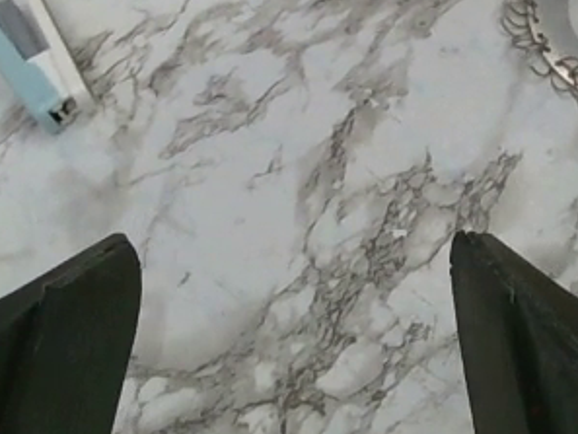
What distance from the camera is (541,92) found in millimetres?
473

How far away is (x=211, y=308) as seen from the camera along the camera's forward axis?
44.2 centimetres

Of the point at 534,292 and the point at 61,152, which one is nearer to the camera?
the point at 534,292

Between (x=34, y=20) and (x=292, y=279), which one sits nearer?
(x=292, y=279)

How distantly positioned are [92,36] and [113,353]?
0.411 m

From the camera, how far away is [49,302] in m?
0.107

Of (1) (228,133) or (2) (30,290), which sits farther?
(1) (228,133)

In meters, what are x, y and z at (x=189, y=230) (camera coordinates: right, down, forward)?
(-0.058, 0.007, 0.458)

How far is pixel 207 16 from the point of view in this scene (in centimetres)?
50.6

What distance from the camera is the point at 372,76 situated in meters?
0.484

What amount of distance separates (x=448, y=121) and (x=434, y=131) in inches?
0.44

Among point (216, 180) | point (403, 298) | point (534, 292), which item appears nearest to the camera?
point (534, 292)

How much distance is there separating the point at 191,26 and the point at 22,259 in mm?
182

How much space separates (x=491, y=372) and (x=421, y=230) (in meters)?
0.336

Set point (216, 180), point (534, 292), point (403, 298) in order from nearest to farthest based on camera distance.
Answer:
point (534, 292), point (403, 298), point (216, 180)

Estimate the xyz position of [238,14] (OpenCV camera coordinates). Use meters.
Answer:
(-0.034, -0.136, 0.505)

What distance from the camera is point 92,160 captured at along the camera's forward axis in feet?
1.564

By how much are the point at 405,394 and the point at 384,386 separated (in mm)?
12

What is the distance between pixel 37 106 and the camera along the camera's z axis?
462 mm

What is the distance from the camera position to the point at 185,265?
1.481ft

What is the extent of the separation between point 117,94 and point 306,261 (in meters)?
0.165

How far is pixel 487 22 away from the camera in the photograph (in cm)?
49.2

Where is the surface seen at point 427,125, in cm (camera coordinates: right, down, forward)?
(8.6, -5.7, 47.0)
